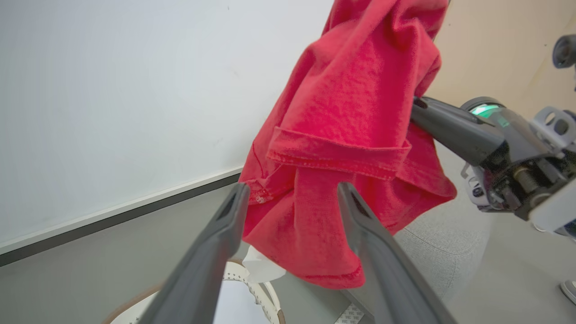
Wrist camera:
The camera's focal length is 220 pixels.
The spot at pixel (281, 240) and the spot at pixel (76, 105): which of them is farther from the lens? Answer: spot at pixel (76, 105)
What's the camera depth reading for the spot at pixel (280, 58)? (Unit: mm) Answer: 759
What's the additional depth of the spot at pixel (494, 82) compared with the spot at pixel (513, 178)? (Unit: mm) Answer: 1117
Tell me if the spot at pixel (67, 227) is nearer to the camera than 1000 millimeters. Yes or no? Answer: yes
is the spot at pixel (77, 168) further away than 200 millimeters from cam
Yes or no? Answer: yes
